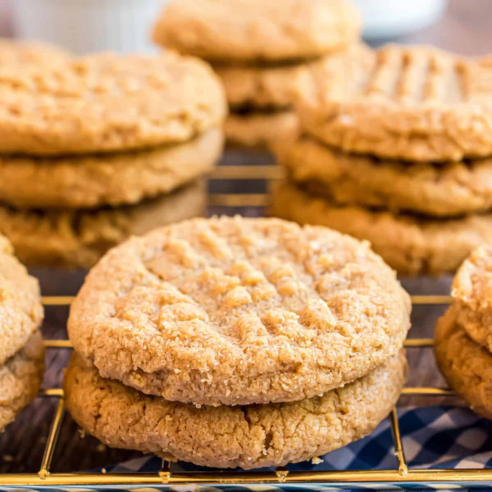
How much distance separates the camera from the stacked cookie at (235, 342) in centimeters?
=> about 23 cm
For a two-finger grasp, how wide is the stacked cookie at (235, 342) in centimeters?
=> about 7 cm
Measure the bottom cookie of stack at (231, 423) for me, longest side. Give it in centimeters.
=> about 7 cm
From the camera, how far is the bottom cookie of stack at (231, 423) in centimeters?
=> about 23 cm
